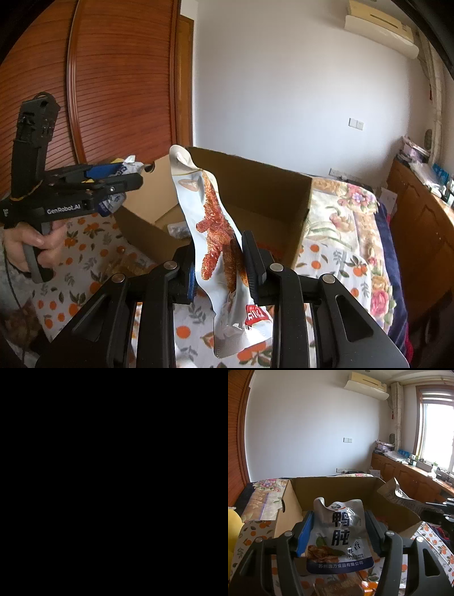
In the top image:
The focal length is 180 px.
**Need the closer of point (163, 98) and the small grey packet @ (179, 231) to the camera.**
It looks like the small grey packet @ (179, 231) is nearer.

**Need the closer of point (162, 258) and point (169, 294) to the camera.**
It looks like point (169, 294) is nearer.

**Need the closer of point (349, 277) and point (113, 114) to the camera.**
It looks like point (349, 277) is nearer.

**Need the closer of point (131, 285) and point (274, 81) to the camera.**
It looks like point (131, 285) is nearer.

